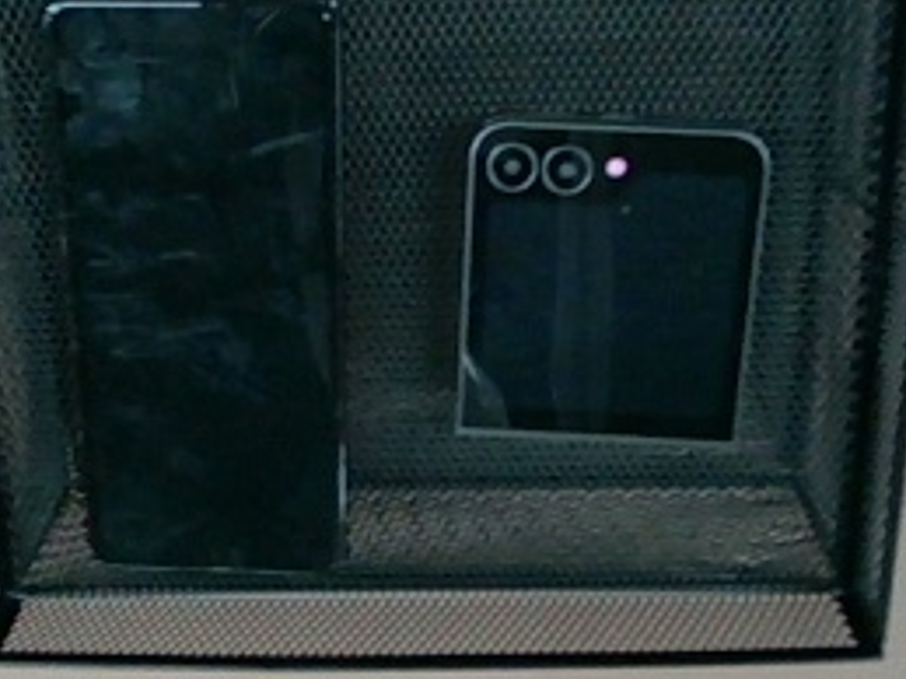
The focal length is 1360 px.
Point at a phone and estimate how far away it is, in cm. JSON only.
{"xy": [201, 103], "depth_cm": 32.9}
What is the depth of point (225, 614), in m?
0.37
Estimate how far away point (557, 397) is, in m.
0.35
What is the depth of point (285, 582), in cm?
38.0
